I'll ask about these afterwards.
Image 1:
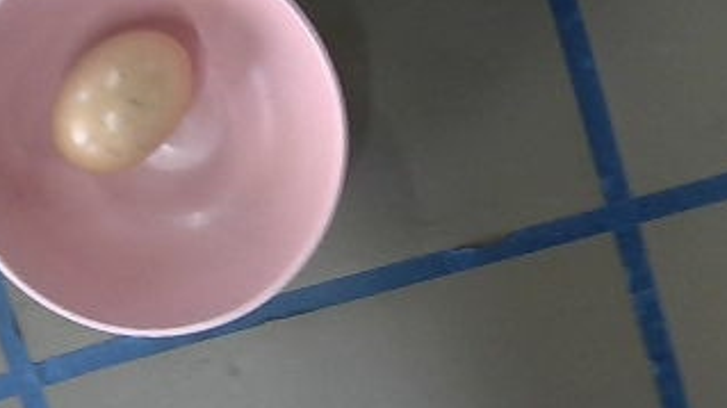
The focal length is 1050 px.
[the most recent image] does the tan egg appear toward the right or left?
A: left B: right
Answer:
A
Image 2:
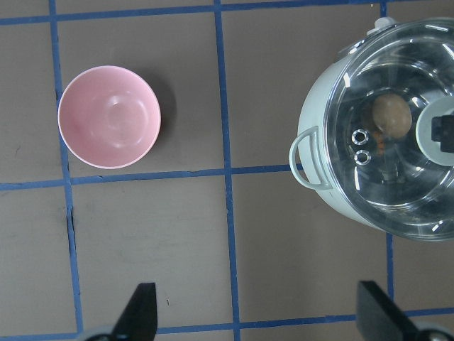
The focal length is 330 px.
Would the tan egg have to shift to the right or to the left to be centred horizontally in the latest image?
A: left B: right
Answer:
A
